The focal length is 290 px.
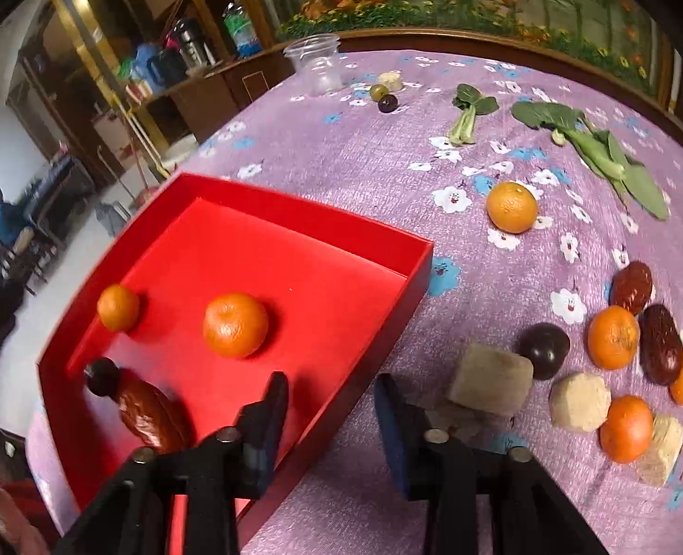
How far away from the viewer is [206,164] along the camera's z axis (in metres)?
0.287

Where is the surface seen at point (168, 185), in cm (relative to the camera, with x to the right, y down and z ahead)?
(-16.1, -9.2, 22.8)

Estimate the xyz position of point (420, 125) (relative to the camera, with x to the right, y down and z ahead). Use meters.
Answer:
(0.079, -0.152, 0.250)

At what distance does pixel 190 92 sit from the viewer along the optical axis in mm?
1110

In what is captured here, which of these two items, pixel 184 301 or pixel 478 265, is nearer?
pixel 478 265

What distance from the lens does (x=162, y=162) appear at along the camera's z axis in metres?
1.543

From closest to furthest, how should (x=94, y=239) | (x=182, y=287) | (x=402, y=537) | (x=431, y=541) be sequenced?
(x=431, y=541)
(x=402, y=537)
(x=182, y=287)
(x=94, y=239)

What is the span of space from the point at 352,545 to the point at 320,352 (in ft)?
0.319

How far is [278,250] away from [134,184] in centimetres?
300.1

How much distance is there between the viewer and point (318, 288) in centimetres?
16.3

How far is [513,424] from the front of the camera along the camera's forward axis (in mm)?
102

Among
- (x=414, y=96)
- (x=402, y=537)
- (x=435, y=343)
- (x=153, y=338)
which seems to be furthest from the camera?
(x=414, y=96)

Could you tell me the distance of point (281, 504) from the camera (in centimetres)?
10.0

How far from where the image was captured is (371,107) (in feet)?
0.959

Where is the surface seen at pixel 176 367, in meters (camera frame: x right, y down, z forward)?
(-0.102, 0.054, 0.150)

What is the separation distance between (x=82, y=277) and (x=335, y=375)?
256.1cm

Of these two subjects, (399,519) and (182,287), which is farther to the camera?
(182,287)

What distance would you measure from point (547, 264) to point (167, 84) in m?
1.753

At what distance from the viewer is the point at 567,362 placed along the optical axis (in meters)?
0.110

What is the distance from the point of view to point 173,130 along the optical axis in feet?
5.276

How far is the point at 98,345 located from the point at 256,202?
0.598 feet

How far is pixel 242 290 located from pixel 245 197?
0.071 meters
